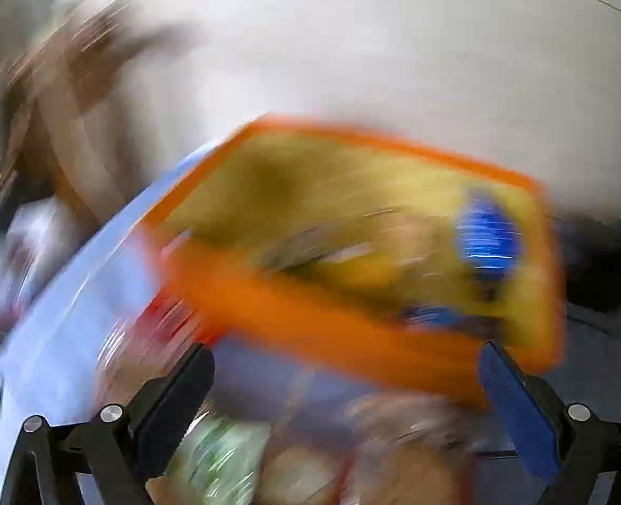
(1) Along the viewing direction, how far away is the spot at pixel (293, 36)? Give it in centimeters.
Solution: 36.8 cm.
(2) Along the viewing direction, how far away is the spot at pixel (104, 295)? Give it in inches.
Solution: 13.4 in.
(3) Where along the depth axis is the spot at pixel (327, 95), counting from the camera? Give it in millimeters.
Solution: 410 mm.
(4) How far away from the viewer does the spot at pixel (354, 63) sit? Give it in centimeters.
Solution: 35.8 cm.
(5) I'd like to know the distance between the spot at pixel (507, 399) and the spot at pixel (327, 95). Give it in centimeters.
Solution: 42.2 cm.
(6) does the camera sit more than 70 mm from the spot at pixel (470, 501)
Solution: Yes.
